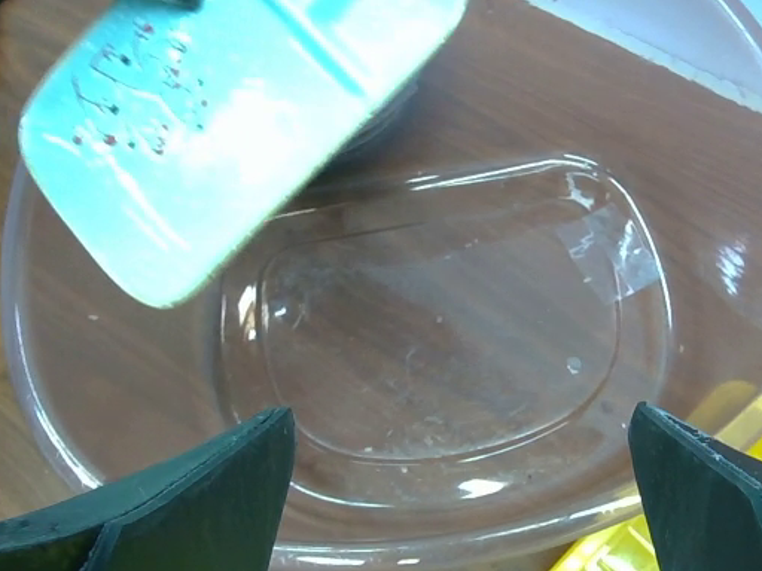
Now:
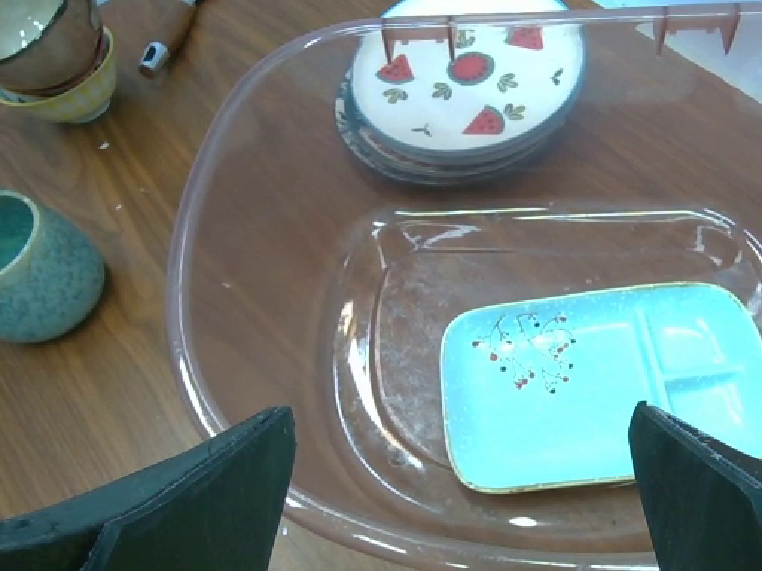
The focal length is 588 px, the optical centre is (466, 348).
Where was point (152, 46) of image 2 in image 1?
out of view
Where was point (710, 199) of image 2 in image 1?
[572, 144]
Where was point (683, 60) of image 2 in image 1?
[526, 6]
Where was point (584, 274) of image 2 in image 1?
[463, 239]
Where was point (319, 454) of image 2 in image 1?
hidden
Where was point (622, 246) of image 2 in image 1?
[496, 204]
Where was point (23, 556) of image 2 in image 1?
on the gripper
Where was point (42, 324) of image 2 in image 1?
out of view
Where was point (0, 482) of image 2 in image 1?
out of view
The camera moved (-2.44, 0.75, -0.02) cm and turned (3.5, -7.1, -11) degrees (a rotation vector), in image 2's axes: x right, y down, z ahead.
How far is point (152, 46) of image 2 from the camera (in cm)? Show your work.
Same point in image 1: out of view, so can't triangulate
Depth by eye ≈ 59.3 cm
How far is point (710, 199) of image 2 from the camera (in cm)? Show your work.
Same point in image 1: (572, 144)
Lens distortion: small
Corrected for the turn = (572, 144) rotated by (-3.5, 7.1, 11) degrees = (681, 208)
Parallax in x = 681 - 710 = -29 px
Pixels from centre = 681 - 466 = 215 px
Depth = (focal length * move right - pixels from centre * move ahead) / parallax = (588 * (-2.44) - 215 * (-0.02)) / (-29) = (-1434.72 - (-4.3)) / (-29) = -1430.42 / (-29) = 49.3 cm
